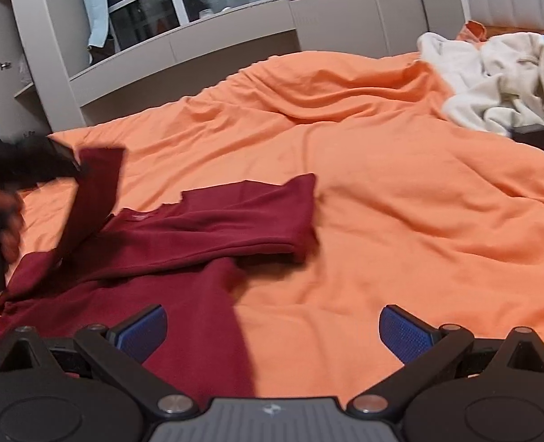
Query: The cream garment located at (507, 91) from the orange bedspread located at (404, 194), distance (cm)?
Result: 35.8
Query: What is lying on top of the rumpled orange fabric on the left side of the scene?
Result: A maroon garment is lying on the orange fabric.
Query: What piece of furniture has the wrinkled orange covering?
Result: A bed
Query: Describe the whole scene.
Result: A maroon garment is spread on a bed covered with wrinkled orange fabric, and part of it is lifted up on the left near a blurry dark device. Bunched cream cloth sits at the upper right, and grey panelled furniture stands behind. Black gripper parts with blue pads show along the bottom edge.
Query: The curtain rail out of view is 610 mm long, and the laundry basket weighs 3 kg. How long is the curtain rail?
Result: The curtain rail is 610 mm long.
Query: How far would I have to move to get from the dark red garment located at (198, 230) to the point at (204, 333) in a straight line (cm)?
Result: 21.0
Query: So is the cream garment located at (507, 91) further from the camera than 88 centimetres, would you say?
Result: No
